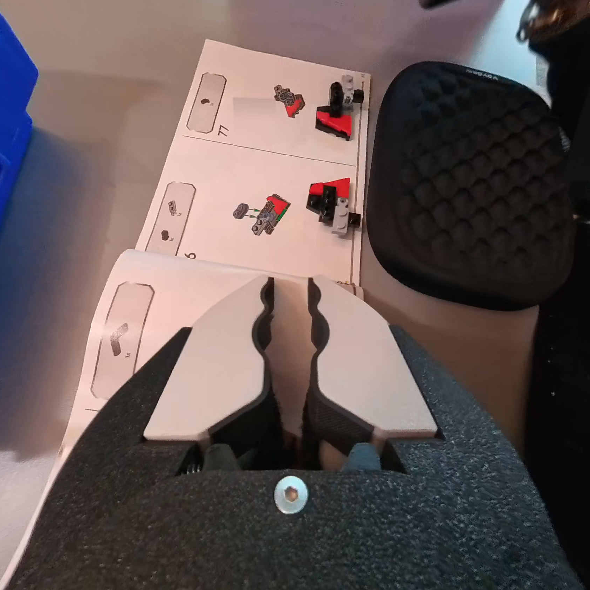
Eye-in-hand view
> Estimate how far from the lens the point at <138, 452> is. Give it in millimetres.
59
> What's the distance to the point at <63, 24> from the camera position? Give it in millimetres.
204
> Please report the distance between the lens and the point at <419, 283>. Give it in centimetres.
16.2
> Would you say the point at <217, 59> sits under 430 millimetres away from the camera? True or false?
True
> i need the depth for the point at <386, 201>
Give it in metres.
0.168
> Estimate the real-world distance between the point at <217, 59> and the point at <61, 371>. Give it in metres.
0.229
